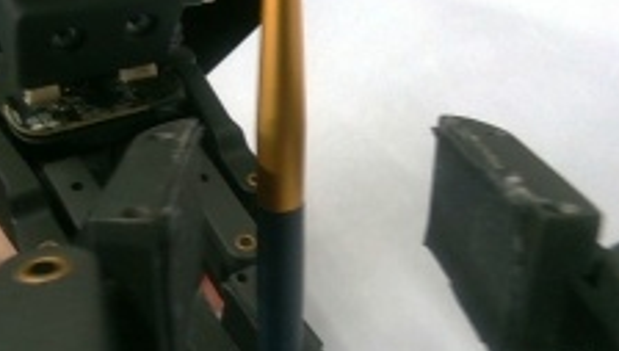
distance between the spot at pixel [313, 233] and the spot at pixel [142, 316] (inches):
8
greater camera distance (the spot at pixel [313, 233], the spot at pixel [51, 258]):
spot at pixel [313, 233]
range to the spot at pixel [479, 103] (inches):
11
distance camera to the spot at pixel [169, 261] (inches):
3
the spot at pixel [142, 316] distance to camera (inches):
3
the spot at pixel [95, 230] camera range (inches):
3
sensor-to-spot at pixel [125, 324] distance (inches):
3
